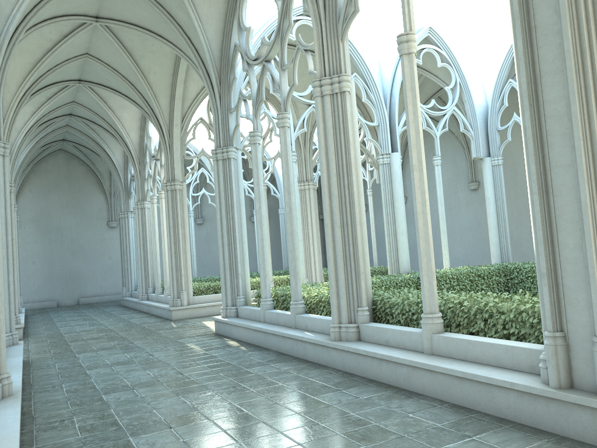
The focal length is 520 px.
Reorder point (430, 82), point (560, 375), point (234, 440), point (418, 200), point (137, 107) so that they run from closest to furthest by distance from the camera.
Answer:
point (560, 375) < point (234, 440) < point (418, 200) < point (137, 107) < point (430, 82)

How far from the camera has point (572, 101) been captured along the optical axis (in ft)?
12.9

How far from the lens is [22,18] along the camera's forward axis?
9833 millimetres

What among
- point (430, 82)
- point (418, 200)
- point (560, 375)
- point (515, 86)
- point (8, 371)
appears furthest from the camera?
point (430, 82)

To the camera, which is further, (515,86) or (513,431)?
(515,86)

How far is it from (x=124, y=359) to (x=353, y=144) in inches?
216

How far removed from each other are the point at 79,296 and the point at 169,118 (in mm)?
14218

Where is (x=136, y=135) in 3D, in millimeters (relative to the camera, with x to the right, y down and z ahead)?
(-6014, -3305, 19218)

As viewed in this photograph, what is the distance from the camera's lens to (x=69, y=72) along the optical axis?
15.7m

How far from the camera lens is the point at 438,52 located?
586 inches

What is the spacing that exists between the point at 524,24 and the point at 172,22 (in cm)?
882

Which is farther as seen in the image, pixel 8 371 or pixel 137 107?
pixel 137 107

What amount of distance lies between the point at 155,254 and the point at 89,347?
748 centimetres

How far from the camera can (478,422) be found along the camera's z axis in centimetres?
452

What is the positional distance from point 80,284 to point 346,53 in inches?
884

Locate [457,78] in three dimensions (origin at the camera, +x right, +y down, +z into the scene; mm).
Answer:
(4623, -4232, 15044)

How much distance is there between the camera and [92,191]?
26.5m

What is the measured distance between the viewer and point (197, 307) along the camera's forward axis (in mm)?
15261

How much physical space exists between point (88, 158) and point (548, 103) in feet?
81.3

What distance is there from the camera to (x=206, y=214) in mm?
29188

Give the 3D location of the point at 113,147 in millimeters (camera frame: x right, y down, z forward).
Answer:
(-7898, -3246, 22061)

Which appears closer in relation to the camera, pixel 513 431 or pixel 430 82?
pixel 513 431

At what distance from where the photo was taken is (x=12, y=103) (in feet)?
44.1
